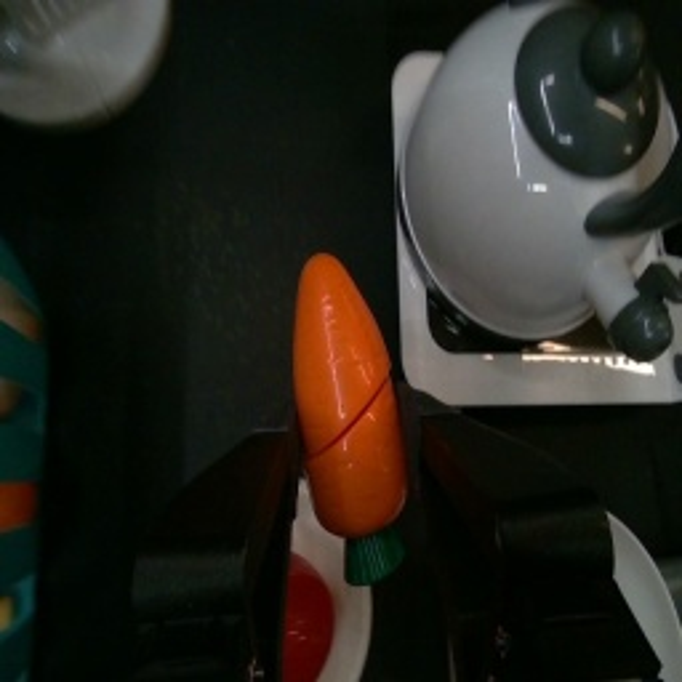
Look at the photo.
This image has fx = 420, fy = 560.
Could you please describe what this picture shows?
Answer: A black gripper holds an orange toy carrot with a green top above a dark surface, with a white and grey kettle on a white base nearby and a red object in a white dish partly hidden below.
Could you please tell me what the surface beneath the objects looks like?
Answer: A dark, nearly black surface.
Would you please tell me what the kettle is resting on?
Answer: The kettle is on a white, square base with a black area in the middle.
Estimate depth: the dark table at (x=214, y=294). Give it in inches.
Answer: Approx. 8.8 in.
